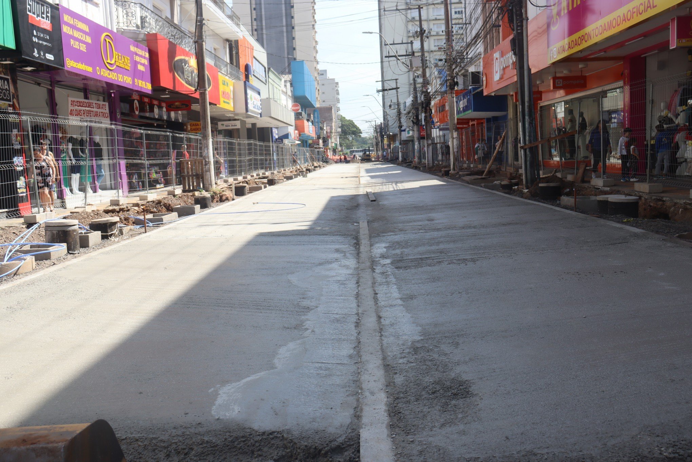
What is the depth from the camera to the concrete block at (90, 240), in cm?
975.8
